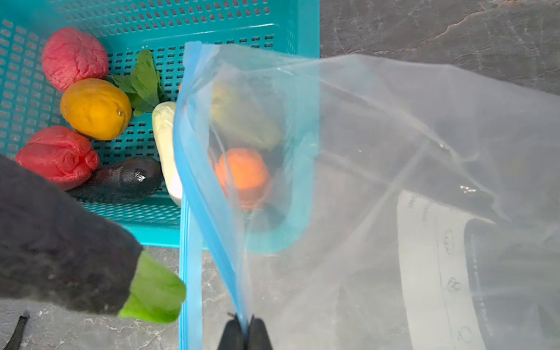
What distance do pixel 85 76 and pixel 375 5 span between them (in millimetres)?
330

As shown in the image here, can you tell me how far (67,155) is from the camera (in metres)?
0.30

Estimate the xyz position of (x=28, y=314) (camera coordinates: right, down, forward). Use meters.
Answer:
(-0.301, 0.156, 0.341)

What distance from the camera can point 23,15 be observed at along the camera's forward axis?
316 mm

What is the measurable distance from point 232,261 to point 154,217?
187 millimetres

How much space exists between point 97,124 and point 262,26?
21.0 centimetres

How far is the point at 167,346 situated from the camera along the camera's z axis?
1.022ft

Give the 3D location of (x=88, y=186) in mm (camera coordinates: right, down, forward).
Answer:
(-211, 12, 315)

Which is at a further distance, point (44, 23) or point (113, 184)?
point (44, 23)

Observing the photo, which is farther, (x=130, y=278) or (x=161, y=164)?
(x=161, y=164)

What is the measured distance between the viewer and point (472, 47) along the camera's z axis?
12.32 inches

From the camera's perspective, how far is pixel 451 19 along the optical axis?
0.32m

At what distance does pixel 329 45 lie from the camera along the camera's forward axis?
333 mm

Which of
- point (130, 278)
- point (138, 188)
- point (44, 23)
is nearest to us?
point (130, 278)

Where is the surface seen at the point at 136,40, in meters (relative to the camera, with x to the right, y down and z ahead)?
(-0.184, -0.162, 0.368)

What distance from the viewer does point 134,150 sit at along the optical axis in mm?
349

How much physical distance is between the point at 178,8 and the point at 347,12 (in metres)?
0.19

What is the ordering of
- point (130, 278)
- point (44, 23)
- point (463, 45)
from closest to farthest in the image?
1. point (130, 278)
2. point (463, 45)
3. point (44, 23)

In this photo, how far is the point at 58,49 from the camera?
310 mm

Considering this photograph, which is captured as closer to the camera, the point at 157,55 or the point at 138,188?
the point at 138,188

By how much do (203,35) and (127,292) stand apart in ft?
1.09

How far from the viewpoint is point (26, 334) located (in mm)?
337

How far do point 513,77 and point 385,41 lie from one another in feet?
0.38
